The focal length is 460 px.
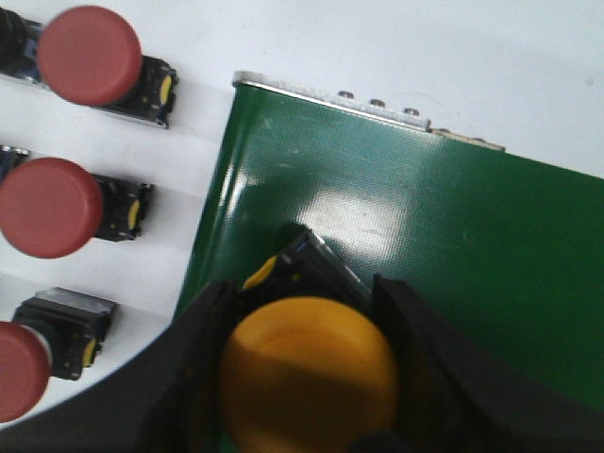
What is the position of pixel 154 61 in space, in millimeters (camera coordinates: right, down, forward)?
(-67, -66, 211)

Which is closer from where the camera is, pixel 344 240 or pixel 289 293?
pixel 289 293

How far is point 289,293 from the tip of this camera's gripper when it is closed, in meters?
0.013

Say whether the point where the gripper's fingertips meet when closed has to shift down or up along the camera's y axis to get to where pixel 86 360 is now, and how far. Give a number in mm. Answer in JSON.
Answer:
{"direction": "down", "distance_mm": 38}

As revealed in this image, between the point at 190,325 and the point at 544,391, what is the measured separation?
0.195 feet

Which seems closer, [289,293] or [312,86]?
[289,293]

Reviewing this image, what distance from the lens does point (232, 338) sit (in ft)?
0.318

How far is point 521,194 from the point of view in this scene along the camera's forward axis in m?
0.190

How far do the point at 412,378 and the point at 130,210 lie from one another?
0.546 ft

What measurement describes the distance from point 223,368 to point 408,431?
0.123 feet

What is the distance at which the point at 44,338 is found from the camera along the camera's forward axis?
0.635 feet

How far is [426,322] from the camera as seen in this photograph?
89 millimetres

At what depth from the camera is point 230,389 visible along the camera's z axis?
9.3 centimetres

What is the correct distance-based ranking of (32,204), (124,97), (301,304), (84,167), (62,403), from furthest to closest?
(84,167) > (124,97) > (32,204) > (301,304) > (62,403)

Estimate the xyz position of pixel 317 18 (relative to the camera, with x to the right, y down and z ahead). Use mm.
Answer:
(8, -103, 256)

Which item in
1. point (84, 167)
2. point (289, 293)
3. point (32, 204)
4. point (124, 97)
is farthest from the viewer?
point (84, 167)

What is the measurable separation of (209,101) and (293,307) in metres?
0.181

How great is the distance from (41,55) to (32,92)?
85 mm

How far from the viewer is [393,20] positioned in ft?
0.848

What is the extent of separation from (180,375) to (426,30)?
0.241 metres

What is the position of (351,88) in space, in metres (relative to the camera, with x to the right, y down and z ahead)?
(0.027, -0.066, 0.257)

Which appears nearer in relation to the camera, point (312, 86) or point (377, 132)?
point (377, 132)

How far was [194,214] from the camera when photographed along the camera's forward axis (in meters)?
0.254

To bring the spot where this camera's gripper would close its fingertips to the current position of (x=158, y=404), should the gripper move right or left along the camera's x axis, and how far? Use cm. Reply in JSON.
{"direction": "left", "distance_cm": 1.9}

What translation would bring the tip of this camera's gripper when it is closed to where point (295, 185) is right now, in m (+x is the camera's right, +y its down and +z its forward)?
(-0.002, -0.042, 0.070)

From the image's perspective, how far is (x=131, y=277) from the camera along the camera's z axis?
252 millimetres

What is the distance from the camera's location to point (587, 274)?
19.2 centimetres
